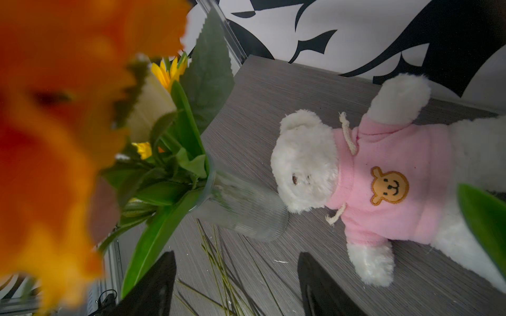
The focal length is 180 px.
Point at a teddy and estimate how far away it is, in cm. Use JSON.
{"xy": [385, 170], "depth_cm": 18.5}
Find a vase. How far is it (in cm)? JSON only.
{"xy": [236, 203], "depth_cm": 21.1}
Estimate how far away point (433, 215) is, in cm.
16.7
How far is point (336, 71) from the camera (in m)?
0.377
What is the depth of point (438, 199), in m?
0.163
